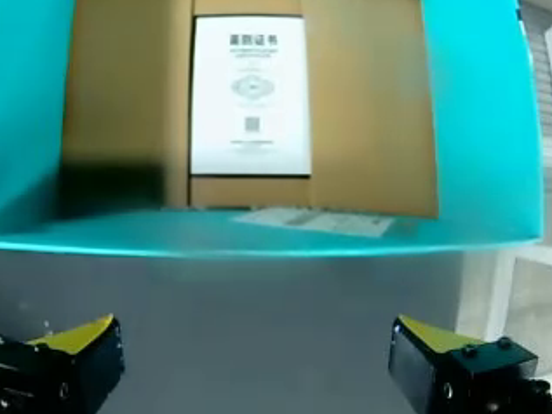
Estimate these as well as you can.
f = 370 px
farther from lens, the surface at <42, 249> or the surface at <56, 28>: the surface at <56, 28>
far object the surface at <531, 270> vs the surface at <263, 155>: the surface at <531, 270>
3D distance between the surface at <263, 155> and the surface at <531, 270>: 122.4 centimetres
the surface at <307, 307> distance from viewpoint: 35.6 centimetres
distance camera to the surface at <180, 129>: 33.8 centimetres
